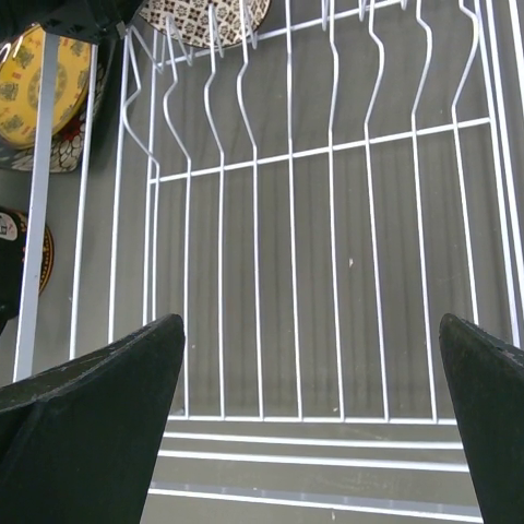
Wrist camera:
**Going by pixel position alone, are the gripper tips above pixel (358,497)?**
Yes.

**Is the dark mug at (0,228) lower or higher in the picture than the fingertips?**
Higher.

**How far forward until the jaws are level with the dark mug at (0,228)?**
19.0 centimeters.

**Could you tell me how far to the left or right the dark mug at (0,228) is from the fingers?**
Left by 28.4 centimeters.

